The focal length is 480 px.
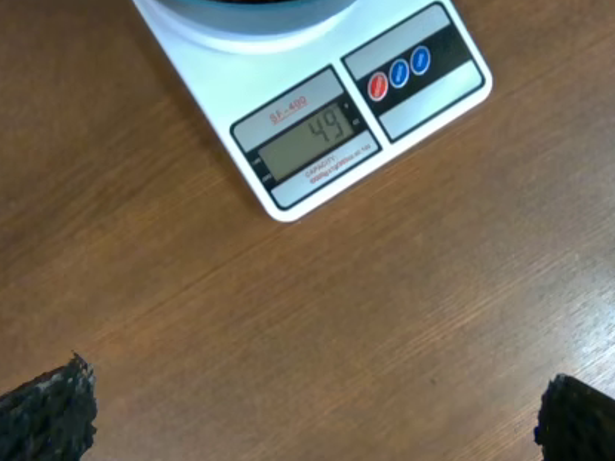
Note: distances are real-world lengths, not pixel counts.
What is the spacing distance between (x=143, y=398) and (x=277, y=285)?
10.0 cm

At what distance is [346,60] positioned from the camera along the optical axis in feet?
0.878

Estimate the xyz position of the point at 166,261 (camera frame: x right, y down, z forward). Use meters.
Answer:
(-0.081, 0.018, 0.283)

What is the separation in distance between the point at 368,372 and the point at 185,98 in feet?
0.637

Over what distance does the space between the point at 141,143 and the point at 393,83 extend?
5.92 inches

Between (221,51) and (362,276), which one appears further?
(362,276)

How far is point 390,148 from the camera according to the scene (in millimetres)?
273

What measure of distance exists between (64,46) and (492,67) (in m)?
0.259

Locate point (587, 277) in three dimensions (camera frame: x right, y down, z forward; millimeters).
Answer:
(171, 29, 286)

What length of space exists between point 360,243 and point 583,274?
0.452 feet

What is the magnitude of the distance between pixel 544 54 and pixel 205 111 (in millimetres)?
210

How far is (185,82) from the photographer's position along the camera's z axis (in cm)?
26.6

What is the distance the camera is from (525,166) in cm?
28.8

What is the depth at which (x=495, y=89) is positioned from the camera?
0.954ft

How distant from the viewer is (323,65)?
267 mm

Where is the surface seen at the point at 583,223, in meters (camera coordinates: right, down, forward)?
(0.169, -0.004, 0.287)

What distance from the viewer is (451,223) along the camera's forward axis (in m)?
0.286

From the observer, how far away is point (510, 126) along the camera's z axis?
29.0cm

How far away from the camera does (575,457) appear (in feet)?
0.280

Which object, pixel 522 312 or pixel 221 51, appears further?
pixel 522 312
